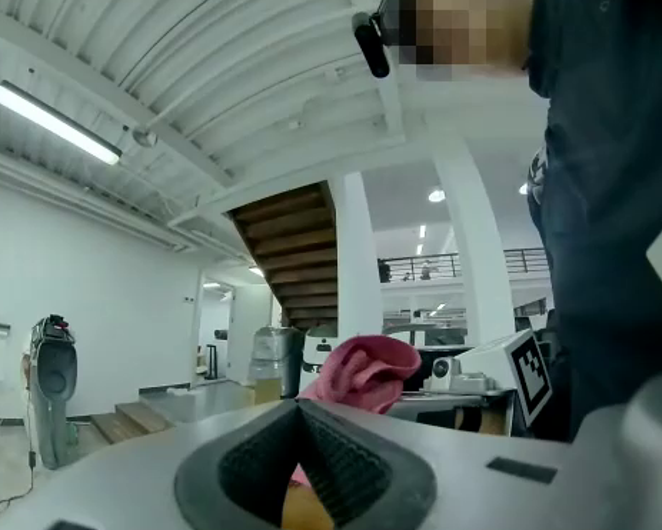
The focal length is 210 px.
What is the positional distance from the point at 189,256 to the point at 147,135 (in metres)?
2.574

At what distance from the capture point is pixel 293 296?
3.411m

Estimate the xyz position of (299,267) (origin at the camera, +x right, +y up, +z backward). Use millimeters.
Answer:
(-452, -36, -3115)

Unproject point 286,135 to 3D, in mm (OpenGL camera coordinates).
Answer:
(-361, 1185, -1807)

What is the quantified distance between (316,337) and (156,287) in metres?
2.532

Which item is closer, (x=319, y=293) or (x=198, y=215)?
(x=198, y=215)

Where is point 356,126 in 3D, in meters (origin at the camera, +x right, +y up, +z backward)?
(0.252, 1.209, -1.777)

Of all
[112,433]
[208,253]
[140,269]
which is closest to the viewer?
[112,433]

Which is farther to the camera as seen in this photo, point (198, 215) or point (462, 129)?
point (198, 215)

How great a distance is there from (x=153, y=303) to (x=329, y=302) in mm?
2707

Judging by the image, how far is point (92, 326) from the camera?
158.1cm

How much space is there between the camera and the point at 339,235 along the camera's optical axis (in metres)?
1.812

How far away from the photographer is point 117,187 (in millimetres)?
1877

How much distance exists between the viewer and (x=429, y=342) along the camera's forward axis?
1.545 m

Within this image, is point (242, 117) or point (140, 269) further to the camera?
point (140, 269)

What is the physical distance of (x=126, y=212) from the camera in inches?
76.56

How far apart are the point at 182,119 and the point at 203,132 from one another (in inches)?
8.80

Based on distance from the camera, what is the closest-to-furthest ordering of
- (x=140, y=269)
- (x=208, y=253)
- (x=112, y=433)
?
(x=112, y=433) < (x=140, y=269) < (x=208, y=253)

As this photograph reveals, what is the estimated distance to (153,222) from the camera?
2.354 metres

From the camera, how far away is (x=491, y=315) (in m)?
1.086

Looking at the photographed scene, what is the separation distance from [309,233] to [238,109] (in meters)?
1.610

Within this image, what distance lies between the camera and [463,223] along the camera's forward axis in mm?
1291

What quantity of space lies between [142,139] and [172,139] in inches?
15.02
